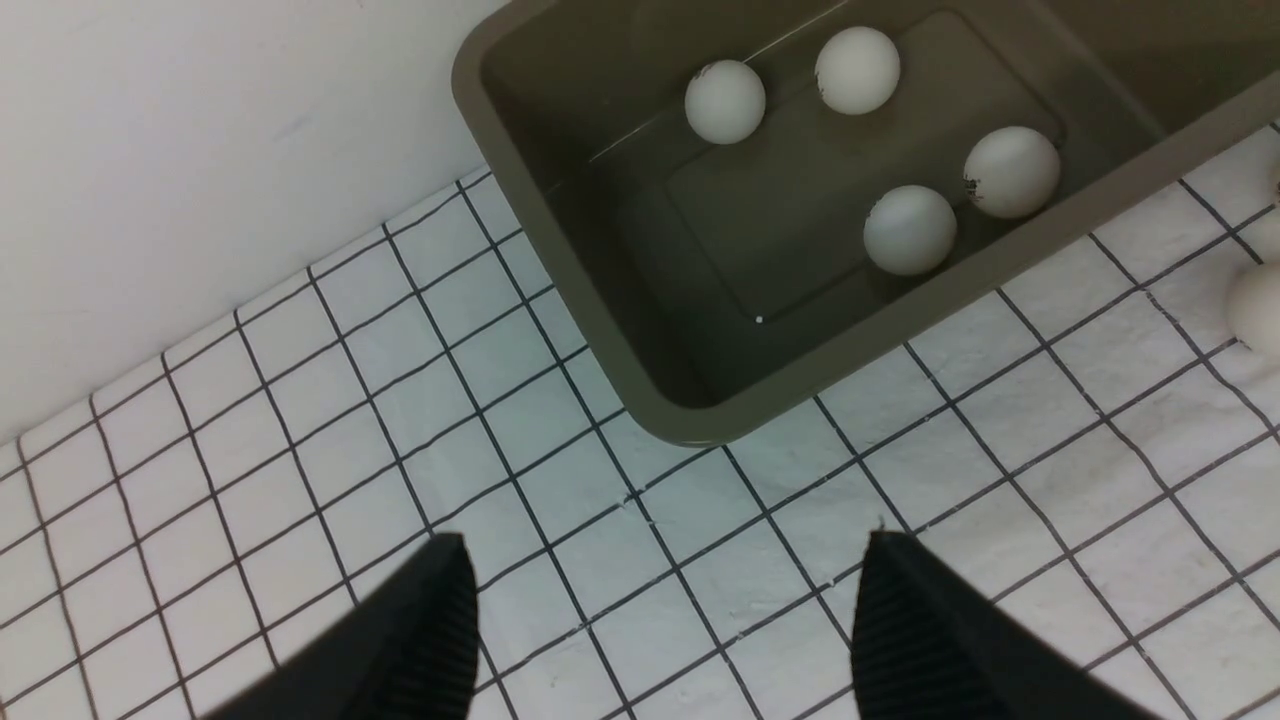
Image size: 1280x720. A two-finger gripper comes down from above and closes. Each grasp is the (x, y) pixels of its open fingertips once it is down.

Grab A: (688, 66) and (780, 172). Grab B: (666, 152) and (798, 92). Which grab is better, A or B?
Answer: B

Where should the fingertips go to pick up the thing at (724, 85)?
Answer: [[688, 181], [776, 55]]

